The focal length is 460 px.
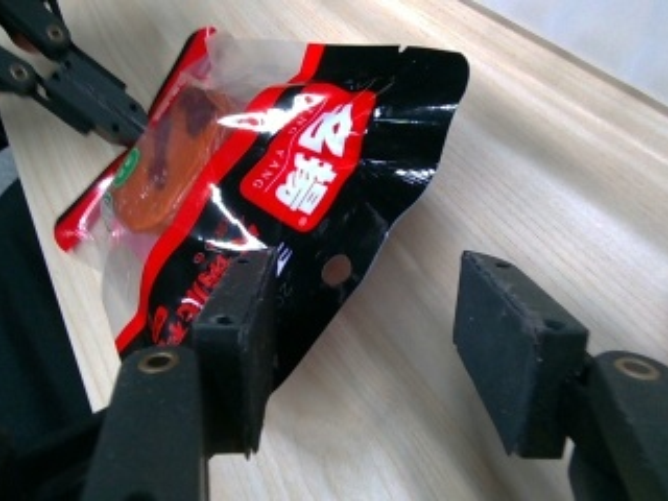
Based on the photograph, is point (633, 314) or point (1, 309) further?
point (1, 309)

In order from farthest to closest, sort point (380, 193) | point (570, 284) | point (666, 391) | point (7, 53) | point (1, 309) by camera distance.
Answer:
point (1, 309) > point (7, 53) > point (570, 284) > point (380, 193) > point (666, 391)

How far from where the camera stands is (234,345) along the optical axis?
0.068m

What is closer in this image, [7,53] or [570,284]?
[570,284]

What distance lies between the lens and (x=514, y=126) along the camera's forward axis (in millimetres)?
141

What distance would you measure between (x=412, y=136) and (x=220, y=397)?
63 millimetres

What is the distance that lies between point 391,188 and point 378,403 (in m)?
0.064

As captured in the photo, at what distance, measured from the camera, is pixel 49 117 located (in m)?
0.243

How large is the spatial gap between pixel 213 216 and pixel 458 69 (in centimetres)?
7.7

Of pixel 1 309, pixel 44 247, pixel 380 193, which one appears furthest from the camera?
pixel 1 309

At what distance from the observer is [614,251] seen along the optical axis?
11.9cm

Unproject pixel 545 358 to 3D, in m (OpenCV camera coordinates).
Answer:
(0.032, 0.016, 0.069)

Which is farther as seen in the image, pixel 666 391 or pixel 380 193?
pixel 380 193

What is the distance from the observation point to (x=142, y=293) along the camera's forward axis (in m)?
0.139

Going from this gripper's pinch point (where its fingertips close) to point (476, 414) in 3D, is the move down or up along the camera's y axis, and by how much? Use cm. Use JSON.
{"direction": "down", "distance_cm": 3.6}

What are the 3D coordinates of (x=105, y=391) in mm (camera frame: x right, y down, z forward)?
(-85, 52, 166)

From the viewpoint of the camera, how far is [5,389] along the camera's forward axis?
0.239 meters

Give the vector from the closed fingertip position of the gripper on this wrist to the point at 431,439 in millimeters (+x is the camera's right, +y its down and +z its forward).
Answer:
(19, 43, 7)

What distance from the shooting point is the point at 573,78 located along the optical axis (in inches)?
5.46

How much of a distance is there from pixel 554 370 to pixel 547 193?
74 mm

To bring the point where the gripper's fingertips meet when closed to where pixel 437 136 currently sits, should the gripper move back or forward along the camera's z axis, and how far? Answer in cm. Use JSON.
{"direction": "back", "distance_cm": 1.7}

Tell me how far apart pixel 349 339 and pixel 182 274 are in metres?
0.052

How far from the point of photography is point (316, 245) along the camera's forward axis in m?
0.098

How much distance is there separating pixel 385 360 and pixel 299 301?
0.148 feet

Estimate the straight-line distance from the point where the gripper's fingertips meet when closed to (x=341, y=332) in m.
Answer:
0.033

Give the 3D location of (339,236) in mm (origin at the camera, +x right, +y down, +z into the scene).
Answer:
(1, -3, 97)

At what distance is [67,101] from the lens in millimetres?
171
